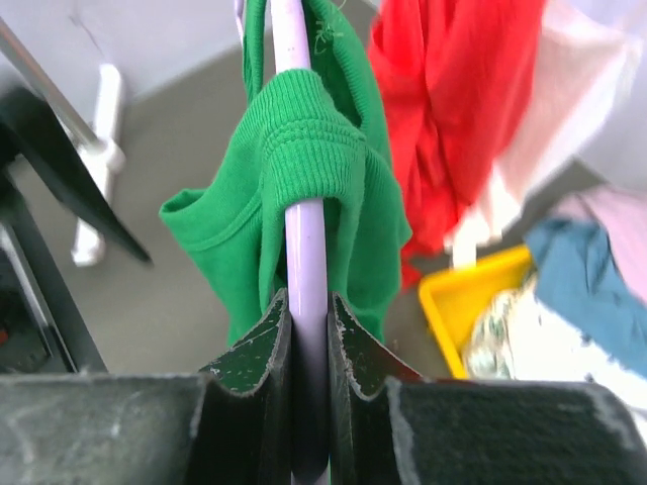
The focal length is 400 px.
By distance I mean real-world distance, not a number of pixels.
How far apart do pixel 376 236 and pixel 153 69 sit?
0.734m

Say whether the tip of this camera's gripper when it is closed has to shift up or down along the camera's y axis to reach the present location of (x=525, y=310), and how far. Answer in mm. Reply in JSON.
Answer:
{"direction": "down", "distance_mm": 52}

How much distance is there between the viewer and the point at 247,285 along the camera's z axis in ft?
0.567

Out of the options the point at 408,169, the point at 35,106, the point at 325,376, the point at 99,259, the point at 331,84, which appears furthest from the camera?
the point at 99,259

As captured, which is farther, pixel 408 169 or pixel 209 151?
pixel 209 151

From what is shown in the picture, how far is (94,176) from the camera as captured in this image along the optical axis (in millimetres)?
580

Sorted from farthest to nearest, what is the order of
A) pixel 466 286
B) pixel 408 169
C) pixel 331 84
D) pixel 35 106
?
pixel 466 286
pixel 408 169
pixel 35 106
pixel 331 84

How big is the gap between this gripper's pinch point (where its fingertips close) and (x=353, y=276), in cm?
3.5

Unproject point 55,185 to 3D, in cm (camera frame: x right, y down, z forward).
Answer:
(-14.8, -3.3, 21.6)

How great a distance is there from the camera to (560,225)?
0.477 metres

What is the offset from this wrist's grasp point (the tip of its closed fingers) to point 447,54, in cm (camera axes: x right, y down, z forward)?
(10.2, -17.3, 16.4)

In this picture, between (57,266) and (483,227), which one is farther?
(57,266)

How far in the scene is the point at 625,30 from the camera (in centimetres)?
29.9

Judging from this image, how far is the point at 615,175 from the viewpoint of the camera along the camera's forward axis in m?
0.560

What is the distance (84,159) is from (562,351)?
2.227 ft

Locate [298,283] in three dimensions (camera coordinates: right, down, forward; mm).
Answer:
(-7, 11, 112)

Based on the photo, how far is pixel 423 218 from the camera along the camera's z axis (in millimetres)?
481

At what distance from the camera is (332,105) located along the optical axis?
0.412ft

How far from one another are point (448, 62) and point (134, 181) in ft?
1.594

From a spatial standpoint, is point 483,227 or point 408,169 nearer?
point 408,169

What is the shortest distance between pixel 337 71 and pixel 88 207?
0.167 meters

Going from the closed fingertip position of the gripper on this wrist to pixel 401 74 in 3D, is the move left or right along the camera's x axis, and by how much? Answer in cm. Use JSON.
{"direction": "right", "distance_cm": 7.3}

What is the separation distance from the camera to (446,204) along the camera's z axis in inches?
19.16

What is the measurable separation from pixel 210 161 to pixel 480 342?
45.9 centimetres

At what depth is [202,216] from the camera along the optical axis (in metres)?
0.164

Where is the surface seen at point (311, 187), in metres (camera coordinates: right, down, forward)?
(-0.003, -0.017, 0.113)

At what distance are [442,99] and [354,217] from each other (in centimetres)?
27.8
